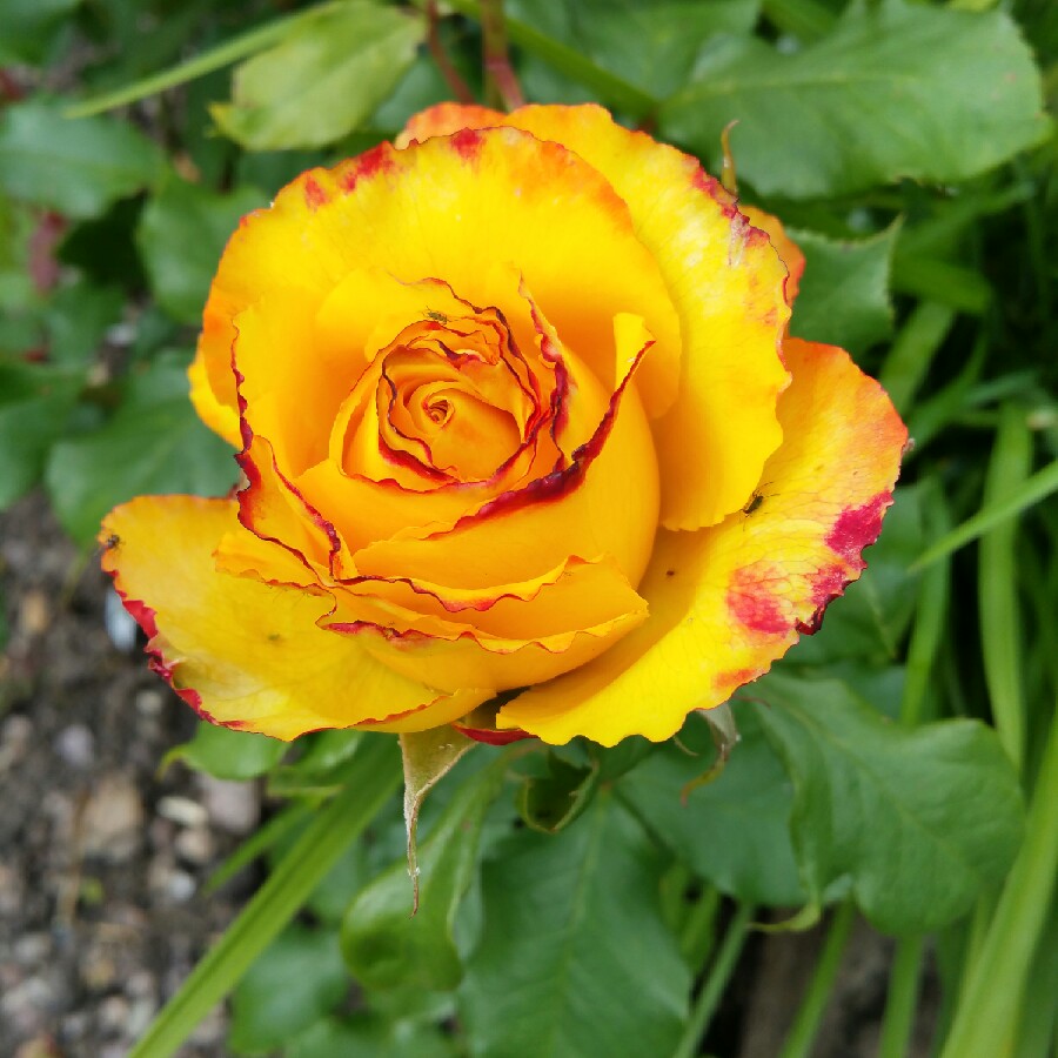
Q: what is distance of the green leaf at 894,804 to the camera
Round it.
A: approximately 9 inches
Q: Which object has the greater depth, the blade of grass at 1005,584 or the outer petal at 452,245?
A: the blade of grass
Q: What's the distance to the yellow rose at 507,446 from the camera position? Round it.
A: approximately 7 inches
